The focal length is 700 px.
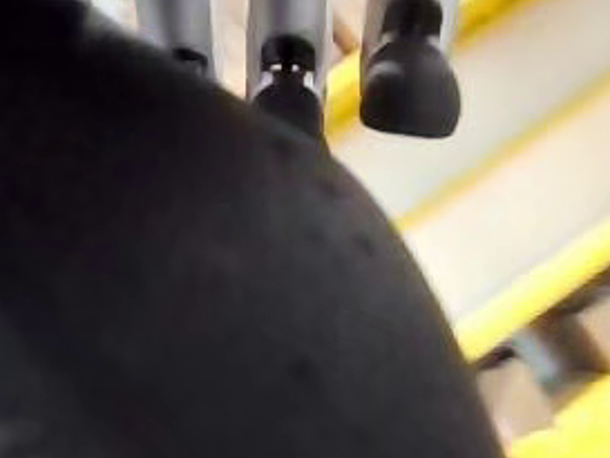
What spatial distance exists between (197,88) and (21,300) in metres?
0.03

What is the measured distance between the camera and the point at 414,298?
6.9 centimetres

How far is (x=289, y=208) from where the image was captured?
61mm

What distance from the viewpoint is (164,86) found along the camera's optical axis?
62 millimetres

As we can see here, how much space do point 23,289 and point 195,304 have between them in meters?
0.01

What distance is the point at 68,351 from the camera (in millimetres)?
46

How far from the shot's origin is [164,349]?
0.160ft

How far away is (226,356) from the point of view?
5.1 centimetres

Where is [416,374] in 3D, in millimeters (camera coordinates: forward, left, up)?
(62, -10, -13)

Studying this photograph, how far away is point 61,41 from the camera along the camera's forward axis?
61 millimetres

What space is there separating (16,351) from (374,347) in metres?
0.03

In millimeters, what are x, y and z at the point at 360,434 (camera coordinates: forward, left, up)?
(55, -4, -16)

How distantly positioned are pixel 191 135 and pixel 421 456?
3.3 cm

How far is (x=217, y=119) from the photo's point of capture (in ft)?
0.20

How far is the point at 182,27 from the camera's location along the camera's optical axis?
13.2cm

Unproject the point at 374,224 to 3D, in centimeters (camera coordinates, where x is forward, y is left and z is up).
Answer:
(7.0, -0.7, 0.0)
